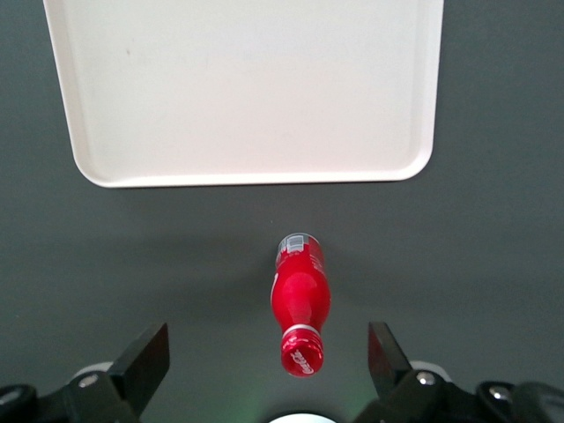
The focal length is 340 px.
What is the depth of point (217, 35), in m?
0.339
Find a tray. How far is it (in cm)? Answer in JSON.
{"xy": [185, 92], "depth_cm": 35.4}
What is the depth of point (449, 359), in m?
0.434
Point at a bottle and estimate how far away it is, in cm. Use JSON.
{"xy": [300, 295], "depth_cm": 27.2}
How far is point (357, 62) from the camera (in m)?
0.345
